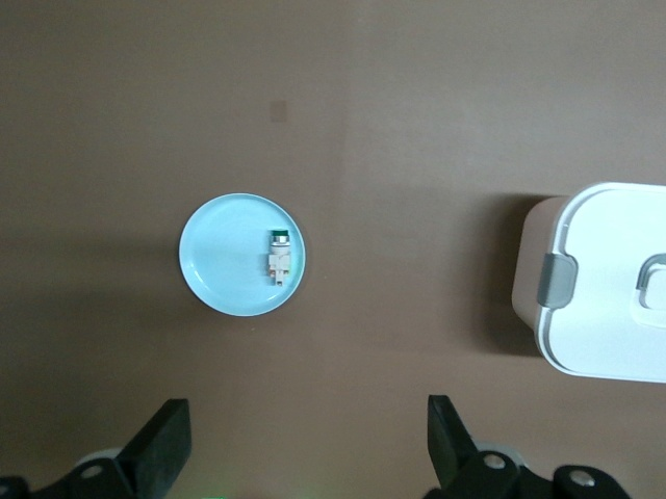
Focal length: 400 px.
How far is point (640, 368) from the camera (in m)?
0.494
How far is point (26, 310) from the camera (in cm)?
61.9
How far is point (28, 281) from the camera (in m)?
0.612
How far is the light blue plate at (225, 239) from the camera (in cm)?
59.4
